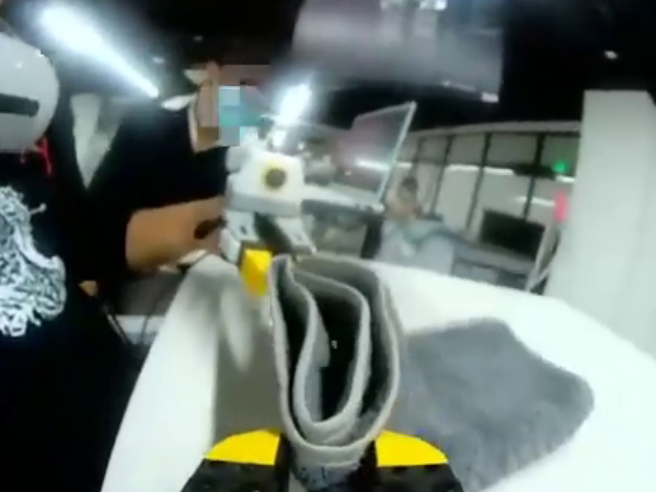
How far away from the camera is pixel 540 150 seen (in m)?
3.288

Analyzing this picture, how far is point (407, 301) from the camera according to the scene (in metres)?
0.522

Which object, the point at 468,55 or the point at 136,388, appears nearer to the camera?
the point at 136,388

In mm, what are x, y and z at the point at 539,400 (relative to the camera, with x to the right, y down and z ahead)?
(192, 130, 215)

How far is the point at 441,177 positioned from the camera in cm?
512.1

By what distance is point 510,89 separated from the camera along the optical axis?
127.39 inches

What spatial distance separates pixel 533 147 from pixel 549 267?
6.310ft

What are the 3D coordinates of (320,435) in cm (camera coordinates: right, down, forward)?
(-0.2, 6.2, 9.2)

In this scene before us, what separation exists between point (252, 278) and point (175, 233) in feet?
0.627

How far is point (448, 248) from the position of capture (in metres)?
2.249

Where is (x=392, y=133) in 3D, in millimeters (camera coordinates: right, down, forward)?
(148, -259, 690)

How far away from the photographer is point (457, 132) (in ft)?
15.797

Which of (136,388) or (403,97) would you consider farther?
(403,97)

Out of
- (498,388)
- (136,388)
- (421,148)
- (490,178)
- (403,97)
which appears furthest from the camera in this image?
(421,148)

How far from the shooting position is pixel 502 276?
2.395 m

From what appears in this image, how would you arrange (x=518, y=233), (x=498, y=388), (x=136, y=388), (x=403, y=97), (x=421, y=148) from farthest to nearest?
(x=421, y=148) → (x=518, y=233) → (x=403, y=97) → (x=498, y=388) → (x=136, y=388)

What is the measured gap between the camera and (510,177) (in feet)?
12.383

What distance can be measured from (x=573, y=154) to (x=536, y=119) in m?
0.755

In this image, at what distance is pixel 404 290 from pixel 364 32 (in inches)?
26.32

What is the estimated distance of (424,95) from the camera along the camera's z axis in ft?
2.195

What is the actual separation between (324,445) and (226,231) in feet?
0.832

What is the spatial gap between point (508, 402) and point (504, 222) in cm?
367.7

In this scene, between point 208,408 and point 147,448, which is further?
point 208,408
